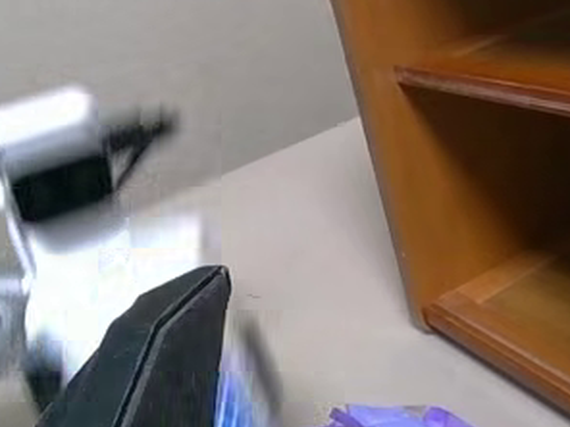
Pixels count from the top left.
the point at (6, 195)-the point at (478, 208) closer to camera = point at (6, 195)
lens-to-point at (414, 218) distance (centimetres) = 43.0
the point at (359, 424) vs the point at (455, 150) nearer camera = point at (359, 424)
